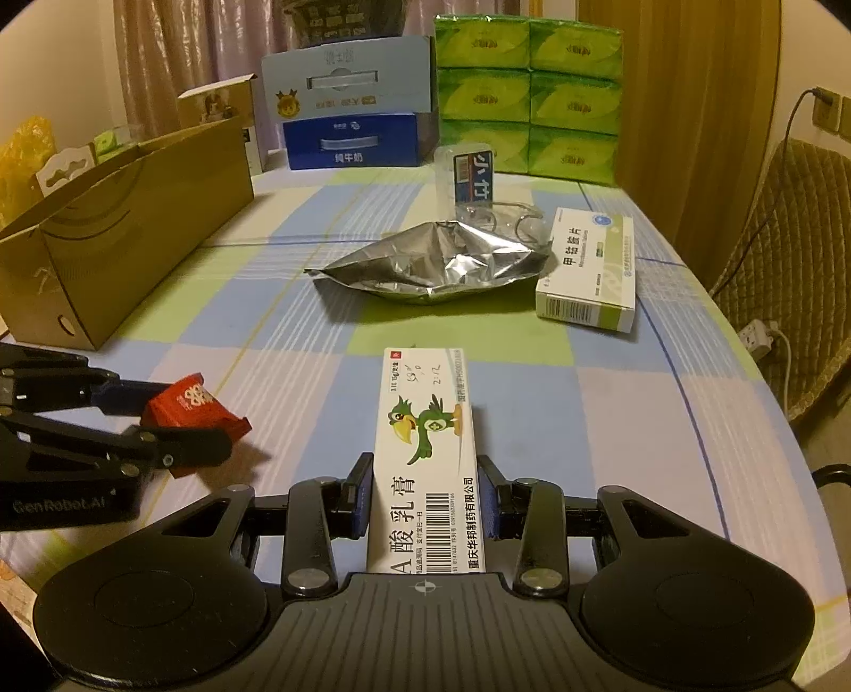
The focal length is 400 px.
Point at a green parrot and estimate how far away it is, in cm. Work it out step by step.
Pixel: (432, 419)
Edges: (396, 435), (459, 406)
Span in pixels = sqrt((459 - 396)^2 + (435 - 406)^2) = 69 px
True span: about 2.6 cm
Distance = focal length * true span / span in pixels = 400 * 2.6 / 69 = 15.1 cm
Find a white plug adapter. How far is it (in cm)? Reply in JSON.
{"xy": [754, 335], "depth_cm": 54.9}
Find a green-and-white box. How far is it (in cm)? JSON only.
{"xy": [586, 284], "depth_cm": 25.9}
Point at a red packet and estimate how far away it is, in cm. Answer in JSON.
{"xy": [184, 404], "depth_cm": 16.8}
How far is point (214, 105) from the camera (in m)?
0.485
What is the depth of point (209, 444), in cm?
15.5
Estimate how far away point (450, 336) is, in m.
0.266
